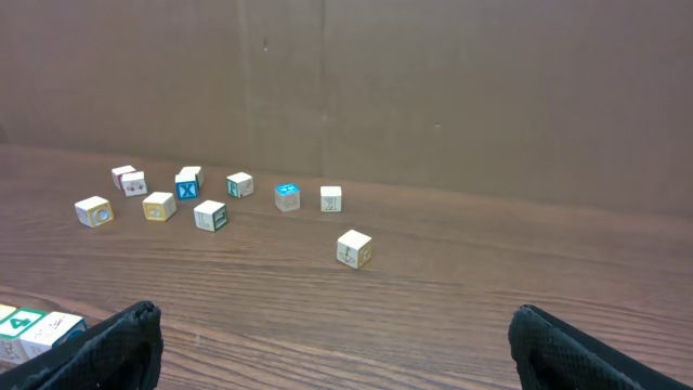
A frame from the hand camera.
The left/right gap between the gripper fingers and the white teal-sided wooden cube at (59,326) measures 23.5 cm to the left.
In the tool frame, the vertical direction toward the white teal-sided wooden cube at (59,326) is down.
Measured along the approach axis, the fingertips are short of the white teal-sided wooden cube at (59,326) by 14.2 cm.
